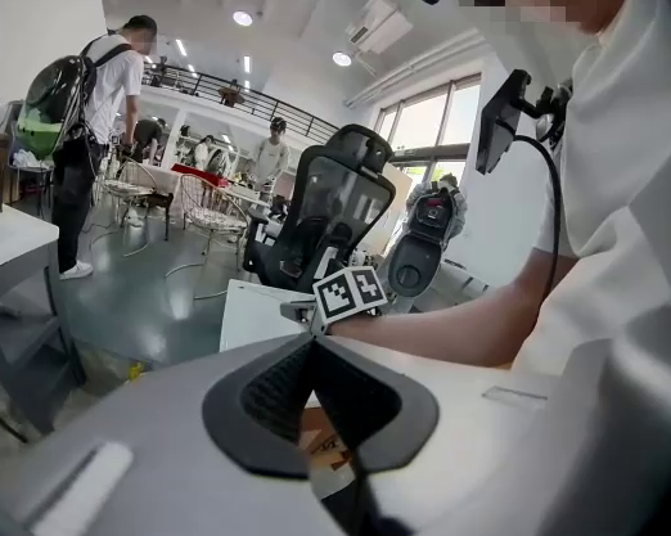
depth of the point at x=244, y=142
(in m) Roughly 4.521 m.
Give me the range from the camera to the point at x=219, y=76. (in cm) Roughly 331.4 cm.
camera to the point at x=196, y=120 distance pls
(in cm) Roughly 365.2 cm.
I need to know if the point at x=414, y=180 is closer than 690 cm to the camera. Yes.
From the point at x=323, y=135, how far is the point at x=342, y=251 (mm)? Roughly 5874 mm.
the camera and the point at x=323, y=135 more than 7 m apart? No.
